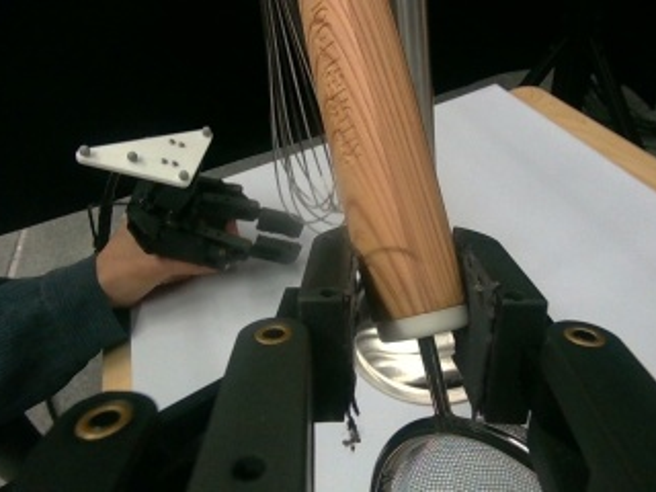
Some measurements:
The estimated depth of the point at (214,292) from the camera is 43 cm.
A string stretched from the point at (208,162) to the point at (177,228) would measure 113 cm.
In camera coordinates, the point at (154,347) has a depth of 40 cm.
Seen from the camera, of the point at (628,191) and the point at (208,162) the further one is the point at (208,162).
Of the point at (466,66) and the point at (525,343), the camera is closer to the point at (525,343).
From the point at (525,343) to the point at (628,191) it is 42 cm.
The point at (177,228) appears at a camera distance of 36 cm.
